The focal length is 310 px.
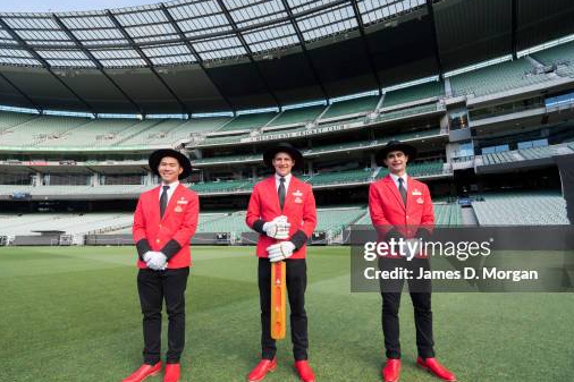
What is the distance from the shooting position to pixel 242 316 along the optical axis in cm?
478

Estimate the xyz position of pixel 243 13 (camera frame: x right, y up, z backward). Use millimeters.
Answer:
(-3596, 14723, -25433)

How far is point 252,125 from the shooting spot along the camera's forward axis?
3620cm

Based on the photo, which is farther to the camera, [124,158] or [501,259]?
[124,158]

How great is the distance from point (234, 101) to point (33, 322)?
35922 mm

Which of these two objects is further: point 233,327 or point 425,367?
point 233,327

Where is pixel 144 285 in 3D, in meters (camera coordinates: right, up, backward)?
(-1.31, -0.86, -2.92)

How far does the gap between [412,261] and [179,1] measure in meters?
28.3

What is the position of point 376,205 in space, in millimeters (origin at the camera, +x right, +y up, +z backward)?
(894, -144, -3147)

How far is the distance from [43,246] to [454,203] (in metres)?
31.3

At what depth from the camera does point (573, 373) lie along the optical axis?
2713 millimetres

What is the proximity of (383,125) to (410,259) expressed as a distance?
28033 mm

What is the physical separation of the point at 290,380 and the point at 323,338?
1.14 meters

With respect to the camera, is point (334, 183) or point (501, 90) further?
point (334, 183)

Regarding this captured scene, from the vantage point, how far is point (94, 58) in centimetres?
3149

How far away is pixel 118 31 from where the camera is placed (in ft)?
90.6

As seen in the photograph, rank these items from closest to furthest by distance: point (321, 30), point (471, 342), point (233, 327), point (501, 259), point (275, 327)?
1. point (275, 327)
2. point (471, 342)
3. point (233, 327)
4. point (501, 259)
5. point (321, 30)

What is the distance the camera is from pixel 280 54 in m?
29.8

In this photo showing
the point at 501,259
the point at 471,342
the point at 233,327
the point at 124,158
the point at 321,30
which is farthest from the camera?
the point at 124,158

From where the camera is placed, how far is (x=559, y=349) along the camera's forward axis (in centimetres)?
324

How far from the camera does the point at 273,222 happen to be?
2882 mm

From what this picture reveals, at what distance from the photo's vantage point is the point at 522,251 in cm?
888

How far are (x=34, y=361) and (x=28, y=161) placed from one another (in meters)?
41.7
